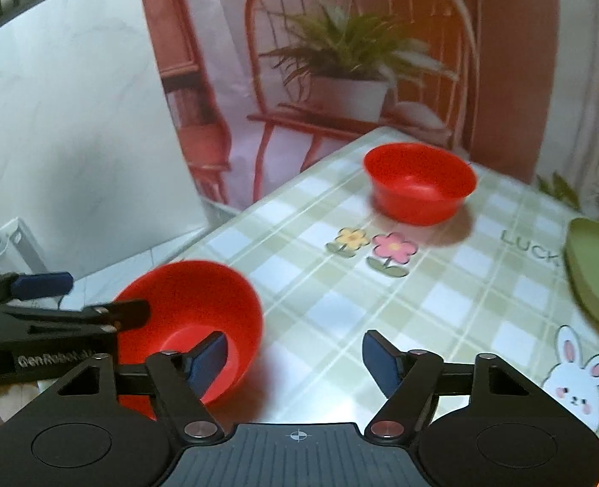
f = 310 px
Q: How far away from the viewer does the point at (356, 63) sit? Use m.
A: 0.475 m.
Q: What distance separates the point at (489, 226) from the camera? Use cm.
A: 31.4 cm.
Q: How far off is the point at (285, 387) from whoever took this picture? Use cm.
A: 20.9 cm.
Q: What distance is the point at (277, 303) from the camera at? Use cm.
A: 26.9 cm.
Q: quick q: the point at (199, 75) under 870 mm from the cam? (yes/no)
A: Yes.
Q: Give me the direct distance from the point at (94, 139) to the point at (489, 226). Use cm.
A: 106.0 cm.
